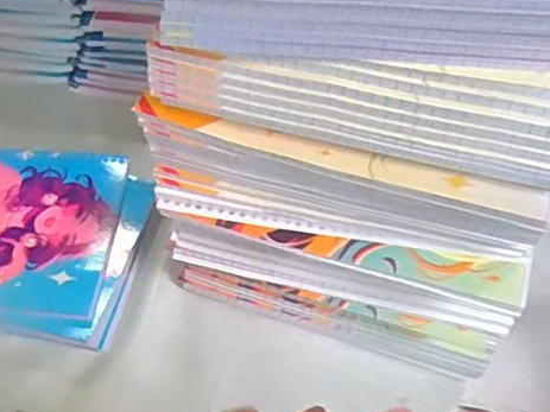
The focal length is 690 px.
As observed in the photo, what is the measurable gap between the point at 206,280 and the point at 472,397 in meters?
0.18

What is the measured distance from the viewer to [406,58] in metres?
0.29

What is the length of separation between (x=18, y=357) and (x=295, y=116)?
257 mm

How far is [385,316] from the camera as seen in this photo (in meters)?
0.42

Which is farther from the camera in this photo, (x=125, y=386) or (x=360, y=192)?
(x=125, y=386)

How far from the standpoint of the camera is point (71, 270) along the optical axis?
0.46 meters

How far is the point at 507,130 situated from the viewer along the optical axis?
29.8 cm

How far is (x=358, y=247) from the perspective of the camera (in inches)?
14.95

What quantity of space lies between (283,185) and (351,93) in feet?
0.24

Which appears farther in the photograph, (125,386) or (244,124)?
(125,386)

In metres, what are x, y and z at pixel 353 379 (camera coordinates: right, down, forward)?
(0.050, 0.115, 0.467)

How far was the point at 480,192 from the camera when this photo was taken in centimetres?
31.7

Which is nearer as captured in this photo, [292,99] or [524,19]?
[524,19]

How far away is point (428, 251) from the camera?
14.89 inches

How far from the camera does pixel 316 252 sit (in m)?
0.38

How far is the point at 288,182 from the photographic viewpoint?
36.1cm

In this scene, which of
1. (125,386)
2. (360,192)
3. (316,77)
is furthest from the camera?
(125,386)

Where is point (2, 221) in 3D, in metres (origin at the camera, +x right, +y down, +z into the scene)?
(-0.201, 0.011, 0.486)

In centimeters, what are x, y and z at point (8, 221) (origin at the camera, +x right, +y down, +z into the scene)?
(-19.6, 1.1, 48.6)

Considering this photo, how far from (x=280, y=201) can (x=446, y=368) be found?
0.17 meters

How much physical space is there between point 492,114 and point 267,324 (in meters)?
0.24

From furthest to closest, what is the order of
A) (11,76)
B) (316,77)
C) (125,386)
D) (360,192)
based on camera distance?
1. (11,76)
2. (125,386)
3. (360,192)
4. (316,77)

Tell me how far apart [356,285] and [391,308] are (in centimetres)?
2.3
